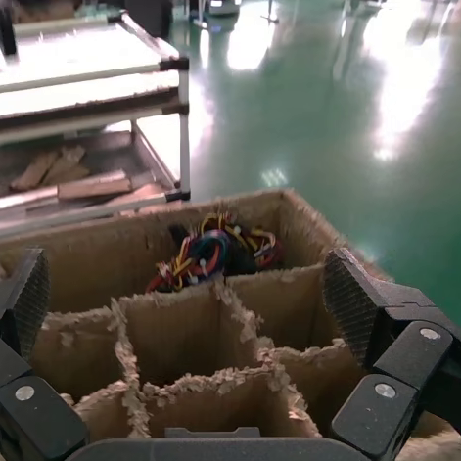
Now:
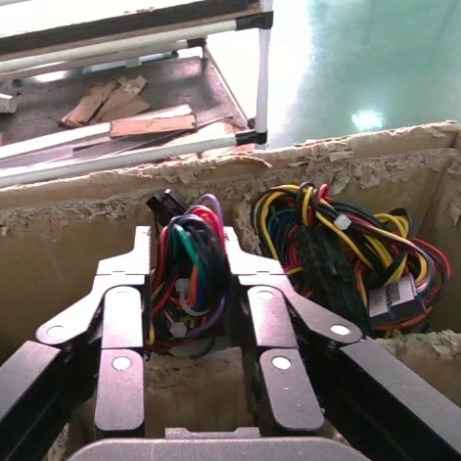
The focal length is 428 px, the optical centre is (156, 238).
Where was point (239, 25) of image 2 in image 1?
[164, 112]
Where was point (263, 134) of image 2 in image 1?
[187, 193]
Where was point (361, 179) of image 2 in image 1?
[242, 215]
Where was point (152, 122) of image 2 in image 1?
[94, 186]
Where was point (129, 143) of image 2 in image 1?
[75, 203]
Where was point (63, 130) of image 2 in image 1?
[13, 194]
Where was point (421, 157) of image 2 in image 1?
[268, 204]
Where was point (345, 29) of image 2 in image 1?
[245, 104]
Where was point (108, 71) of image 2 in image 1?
[46, 141]
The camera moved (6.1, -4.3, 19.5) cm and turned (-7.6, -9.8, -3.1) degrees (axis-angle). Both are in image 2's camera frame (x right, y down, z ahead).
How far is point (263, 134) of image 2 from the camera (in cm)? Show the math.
Same point in image 1: (187, 193)
Lens distortion: small
Corrected for the turn = (187, 193) rotated by (7.6, 9.8, 3.1) degrees = (268, 136)
Disparity in x = 268 - 263 = 5 px, too small to triangulate
Estimated depth: about 101.0 cm
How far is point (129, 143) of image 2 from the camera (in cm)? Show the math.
Same point in image 1: (75, 203)
Lens distortion: small
Corrected for the turn = (75, 203) rotated by (7.6, 9.8, 3.1) degrees = (152, 143)
Disparity in x = 152 - 129 = 23 px
Pixels from centre = 152 - 156 = -4 px
Depth = (focal length * move right - pixels from centre * move ahead) / disparity = (428 * 6.1 - (-4) * 19.5) / 23 = (2610.8 - (-78)) / 23 = 2688.8 / 23 = 116.9 cm
